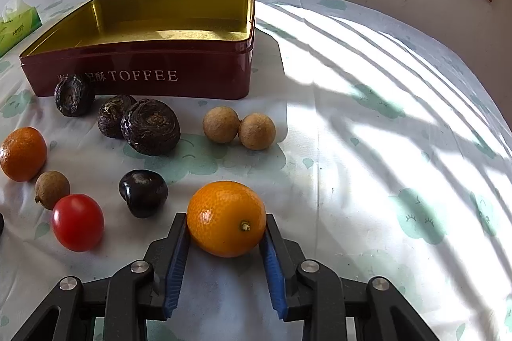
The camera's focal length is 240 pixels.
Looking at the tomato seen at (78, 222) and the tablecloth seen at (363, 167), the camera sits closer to the tomato.
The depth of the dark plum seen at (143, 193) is 11.9cm.
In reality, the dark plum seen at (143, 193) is 2.4cm wide.
